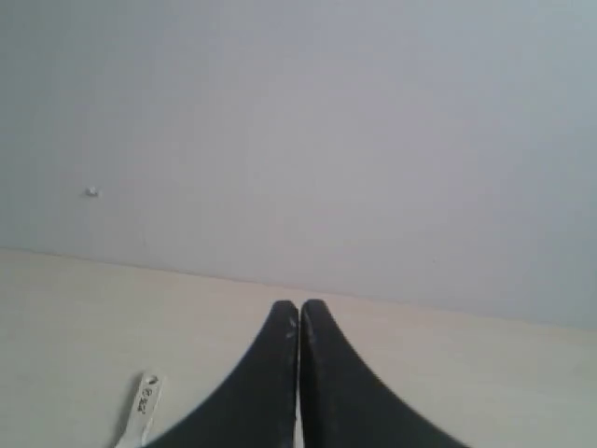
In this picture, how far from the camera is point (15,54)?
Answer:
27.4 inches
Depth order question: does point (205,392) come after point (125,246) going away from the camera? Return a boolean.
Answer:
False
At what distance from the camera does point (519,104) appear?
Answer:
23.5 inches
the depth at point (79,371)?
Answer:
21.1 inches
